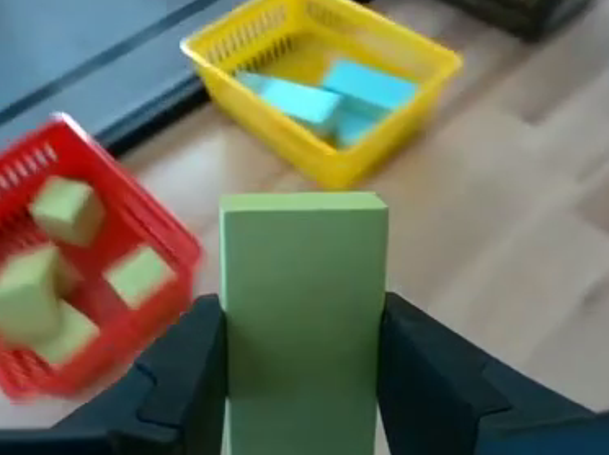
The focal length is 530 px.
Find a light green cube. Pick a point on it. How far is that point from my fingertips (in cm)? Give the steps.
Where the fingertips would meet: pixel (297, 323), depth ≈ 11.0 cm
Light green cube: pixel (79, 330), depth ≈ 27.8 cm
Forward = object depth − fingertip depth = 27.8 − 11.0 = 16.8 cm
Right of the fingertips ≈ -9.9 cm
Down from the fingertips ≈ 3.3 cm
Straight-line distance = √(forward² + right² + down²) = √(16.8² + (-9.9)² + 3.3²) = 19.8 cm
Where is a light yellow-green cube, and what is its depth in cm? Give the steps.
Location: (66, 207)
Edge pixels: (37, 194), (99, 225)
Apparent span = √((99 − 37)² + (225 − 194)²) = 69 px
Physical span ≈ 4.3 cm
Distance = focal length × physical span ÷ apparent span = 530 × 4.3 ÷ 69 = 33.0 cm
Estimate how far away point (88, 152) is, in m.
0.34
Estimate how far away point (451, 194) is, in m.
0.34
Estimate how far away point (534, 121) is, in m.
0.36
